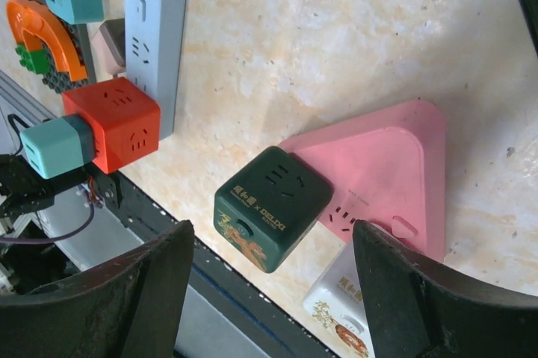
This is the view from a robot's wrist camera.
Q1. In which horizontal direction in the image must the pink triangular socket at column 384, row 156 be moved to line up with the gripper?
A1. left

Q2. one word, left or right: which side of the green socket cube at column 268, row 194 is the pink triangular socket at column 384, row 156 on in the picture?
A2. right

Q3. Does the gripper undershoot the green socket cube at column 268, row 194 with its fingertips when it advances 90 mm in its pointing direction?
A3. no

